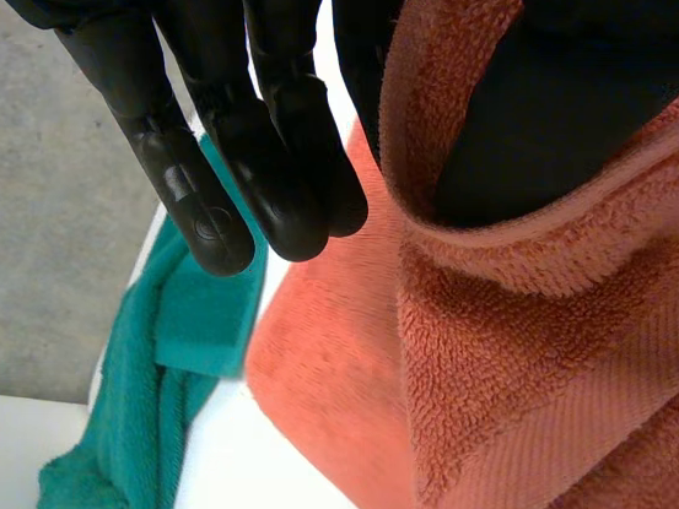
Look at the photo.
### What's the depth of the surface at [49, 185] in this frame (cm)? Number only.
58.7

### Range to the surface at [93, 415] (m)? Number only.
0.496

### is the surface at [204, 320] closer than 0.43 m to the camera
yes

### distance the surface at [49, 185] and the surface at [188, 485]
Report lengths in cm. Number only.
43.8

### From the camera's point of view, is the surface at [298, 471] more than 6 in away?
yes

